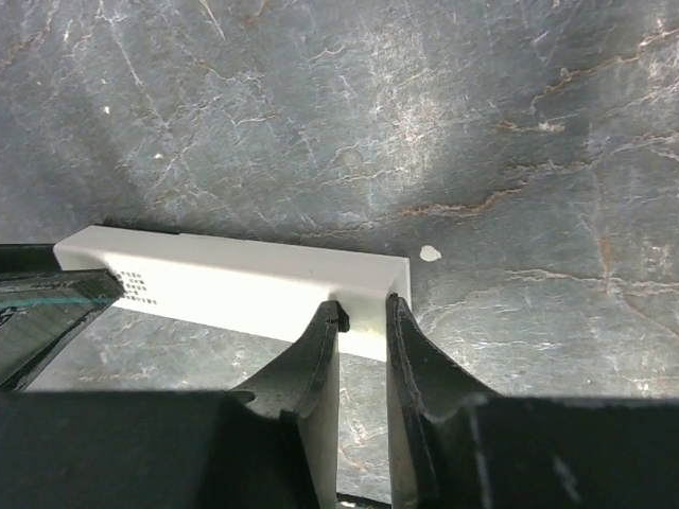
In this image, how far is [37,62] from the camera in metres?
0.180

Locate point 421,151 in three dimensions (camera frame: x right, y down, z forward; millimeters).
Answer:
(25, -31, 137)

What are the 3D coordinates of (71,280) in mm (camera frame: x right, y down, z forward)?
(-103, 10, 182)

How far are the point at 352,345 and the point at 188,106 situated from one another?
0.331 ft

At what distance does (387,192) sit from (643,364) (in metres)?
0.100

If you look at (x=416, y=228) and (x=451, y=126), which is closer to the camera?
(x=451, y=126)

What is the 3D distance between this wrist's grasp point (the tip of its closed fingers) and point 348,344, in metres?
0.016

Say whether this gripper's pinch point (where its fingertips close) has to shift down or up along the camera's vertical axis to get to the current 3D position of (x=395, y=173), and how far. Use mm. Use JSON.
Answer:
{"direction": "up", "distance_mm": 43}

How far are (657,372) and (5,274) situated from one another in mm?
242

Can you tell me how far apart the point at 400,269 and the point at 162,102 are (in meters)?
0.103

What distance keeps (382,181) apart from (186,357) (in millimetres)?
153

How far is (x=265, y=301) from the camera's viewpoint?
0.162m

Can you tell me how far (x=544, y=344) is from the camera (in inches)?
6.04

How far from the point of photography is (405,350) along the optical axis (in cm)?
9.7

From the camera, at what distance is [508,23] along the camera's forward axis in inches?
4.41

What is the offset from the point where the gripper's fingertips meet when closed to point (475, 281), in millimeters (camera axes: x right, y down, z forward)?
(39, -8, 3)

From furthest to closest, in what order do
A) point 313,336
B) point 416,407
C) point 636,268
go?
point 636,268, point 313,336, point 416,407

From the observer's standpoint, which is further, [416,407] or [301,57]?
[301,57]

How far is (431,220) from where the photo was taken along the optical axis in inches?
5.80

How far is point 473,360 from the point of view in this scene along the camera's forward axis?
0.169 meters

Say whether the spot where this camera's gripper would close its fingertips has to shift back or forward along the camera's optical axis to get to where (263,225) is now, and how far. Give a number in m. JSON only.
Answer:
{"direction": "forward", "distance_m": 0.027}

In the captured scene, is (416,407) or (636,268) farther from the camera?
(636,268)

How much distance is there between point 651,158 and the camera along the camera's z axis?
0.373 ft

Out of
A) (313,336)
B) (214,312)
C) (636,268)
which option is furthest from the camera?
(214,312)

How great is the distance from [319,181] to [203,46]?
0.057m

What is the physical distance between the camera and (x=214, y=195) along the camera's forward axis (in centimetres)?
17.9

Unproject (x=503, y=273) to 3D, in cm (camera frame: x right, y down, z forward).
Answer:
(5.4, 0.6, 14.7)
